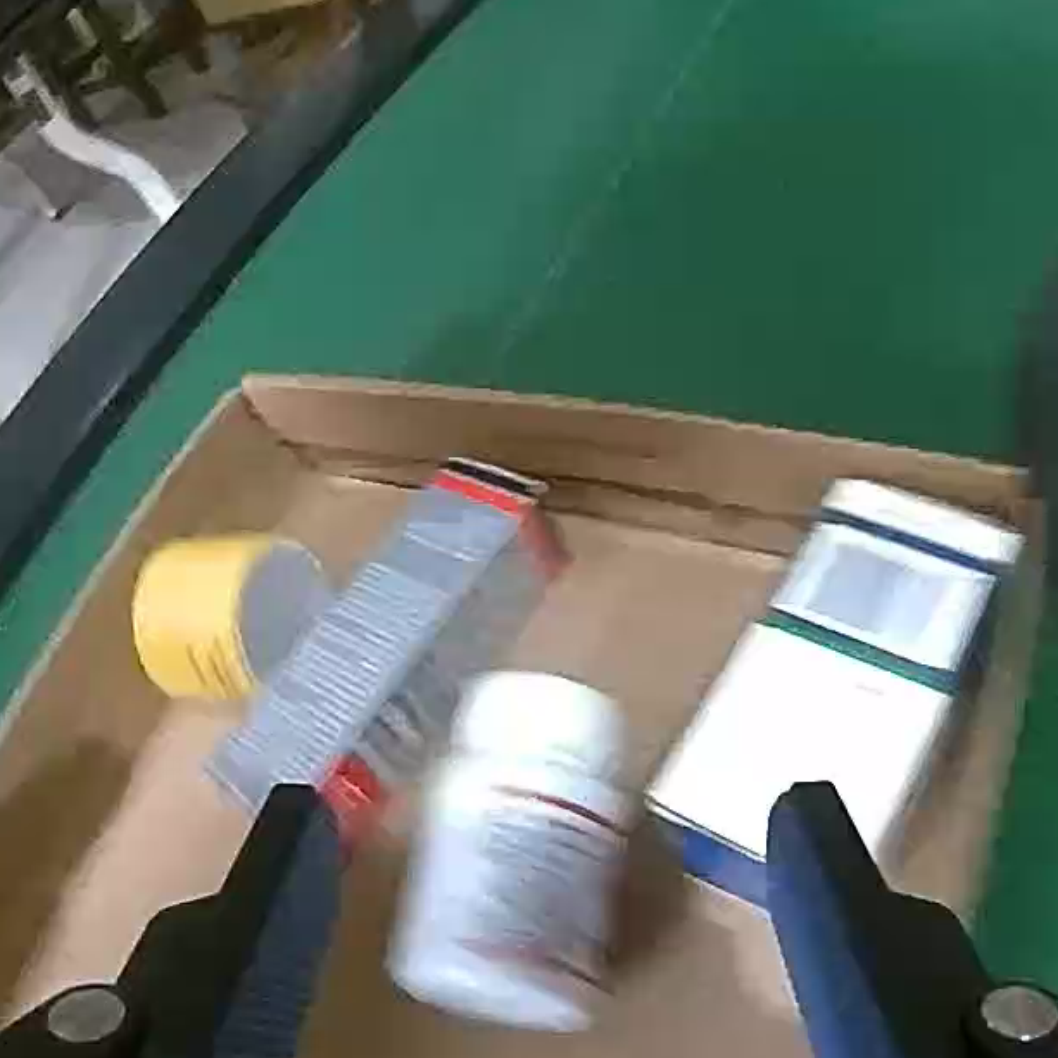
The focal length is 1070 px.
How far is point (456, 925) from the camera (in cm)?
17.3
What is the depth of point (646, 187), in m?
0.334
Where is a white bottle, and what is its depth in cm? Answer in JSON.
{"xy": [499, 931], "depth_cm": 17.1}
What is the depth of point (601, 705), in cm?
19.6
